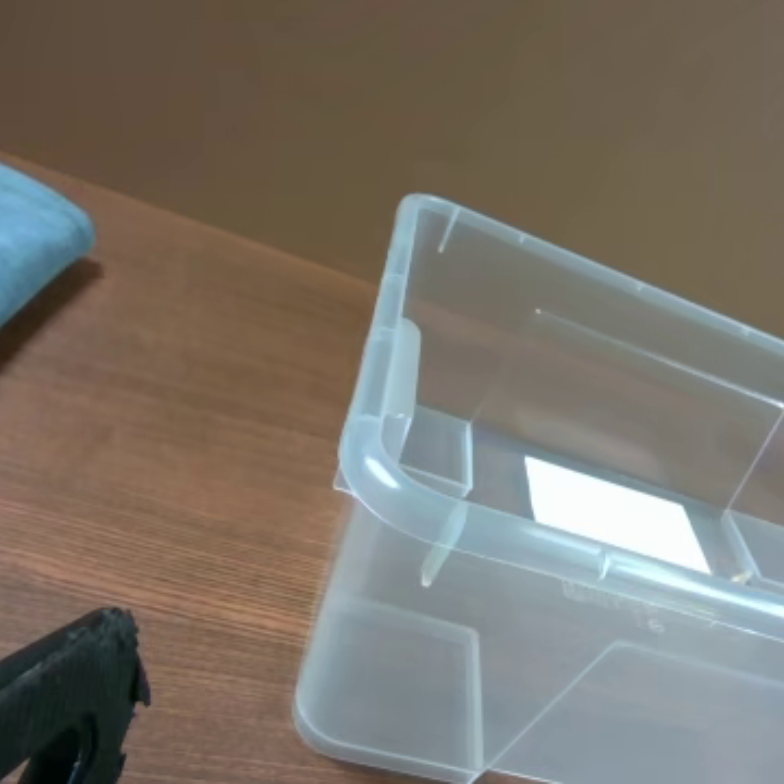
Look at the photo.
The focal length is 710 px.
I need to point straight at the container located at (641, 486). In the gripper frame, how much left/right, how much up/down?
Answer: Right: 10.8 centimetres, down: 20.3 centimetres
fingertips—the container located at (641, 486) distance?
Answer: Roughly 41.3 centimetres
